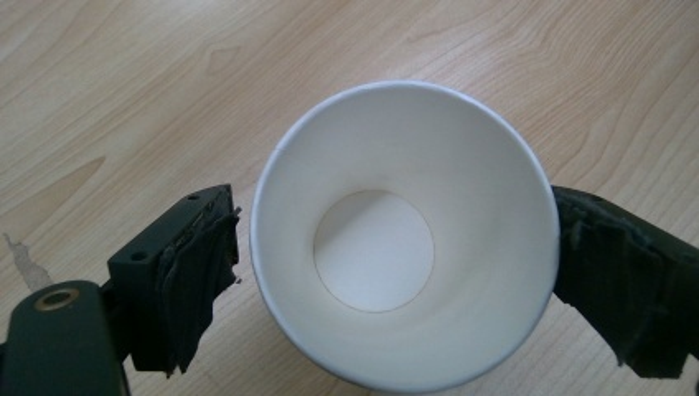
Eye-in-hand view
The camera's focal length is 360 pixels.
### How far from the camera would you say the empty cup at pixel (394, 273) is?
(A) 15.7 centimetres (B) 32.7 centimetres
(A)

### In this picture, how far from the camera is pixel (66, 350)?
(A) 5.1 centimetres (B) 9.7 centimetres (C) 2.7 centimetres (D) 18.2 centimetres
(A)

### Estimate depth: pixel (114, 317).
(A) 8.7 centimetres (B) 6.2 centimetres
(B)

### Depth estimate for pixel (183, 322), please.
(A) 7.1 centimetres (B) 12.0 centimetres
(A)

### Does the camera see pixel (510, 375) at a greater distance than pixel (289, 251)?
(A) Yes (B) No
(A)

